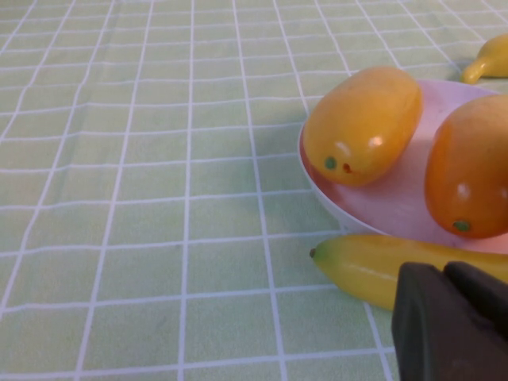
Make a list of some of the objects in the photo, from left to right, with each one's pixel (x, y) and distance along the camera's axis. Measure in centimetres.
orange mango: [358, 131], 26.7 cm
yellow banana: [365, 267], 23.2 cm
pink plate: [394, 205], 29.9 cm
orange mango: [466, 180], 24.0 cm
yellow banana: [491, 60], 40.8 cm

